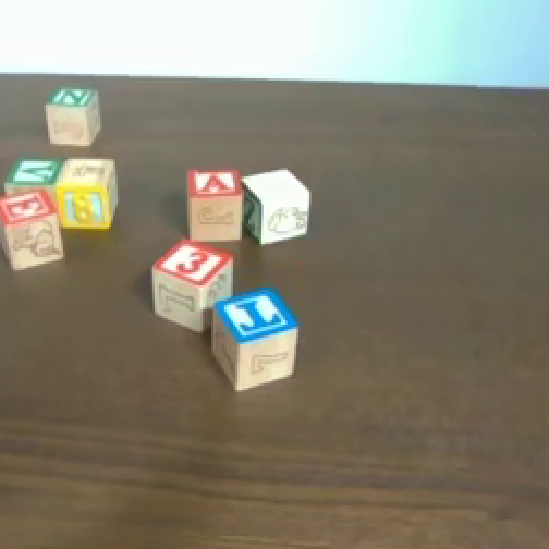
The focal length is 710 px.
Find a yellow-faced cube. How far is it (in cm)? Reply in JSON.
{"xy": [90, 201], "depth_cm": 41.6}
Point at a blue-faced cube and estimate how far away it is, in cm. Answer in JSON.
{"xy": [253, 321], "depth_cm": 31.7}
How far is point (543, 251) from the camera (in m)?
0.411
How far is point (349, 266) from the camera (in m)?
0.399
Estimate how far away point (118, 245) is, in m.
0.417
